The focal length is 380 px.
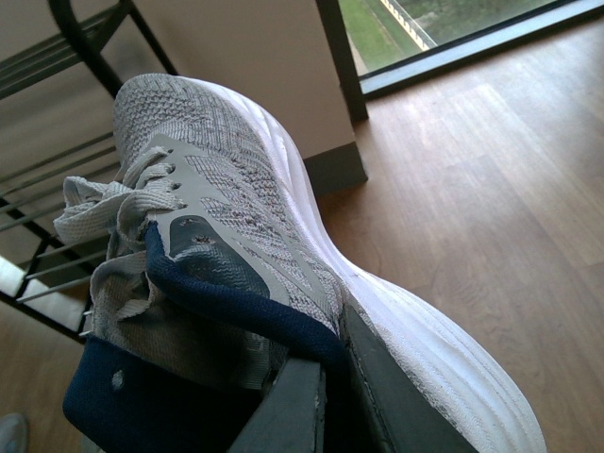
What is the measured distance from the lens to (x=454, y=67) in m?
1.02

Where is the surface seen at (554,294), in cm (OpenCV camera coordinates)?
(40.4, 10.3, 59.6)

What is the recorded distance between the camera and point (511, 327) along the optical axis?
0.59m

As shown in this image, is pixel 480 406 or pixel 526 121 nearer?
pixel 480 406

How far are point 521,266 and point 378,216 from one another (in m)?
0.28

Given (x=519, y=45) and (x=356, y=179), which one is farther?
(x=519, y=45)

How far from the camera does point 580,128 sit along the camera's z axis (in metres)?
0.78

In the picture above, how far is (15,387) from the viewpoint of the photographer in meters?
0.91

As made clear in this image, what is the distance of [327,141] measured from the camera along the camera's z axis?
627 mm

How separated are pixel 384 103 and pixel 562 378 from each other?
808mm

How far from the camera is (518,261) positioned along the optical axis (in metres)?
0.65

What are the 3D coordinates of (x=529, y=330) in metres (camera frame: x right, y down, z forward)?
(0.352, 0.154, 0.576)

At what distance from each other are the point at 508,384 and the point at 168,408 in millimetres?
108

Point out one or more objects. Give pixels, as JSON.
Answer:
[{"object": "shoe rack", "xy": [68, 159]}]

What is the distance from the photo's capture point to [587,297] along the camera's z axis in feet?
1.90

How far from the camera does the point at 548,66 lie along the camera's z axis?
0.94m

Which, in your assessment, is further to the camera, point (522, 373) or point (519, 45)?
point (519, 45)

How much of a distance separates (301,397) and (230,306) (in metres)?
0.02
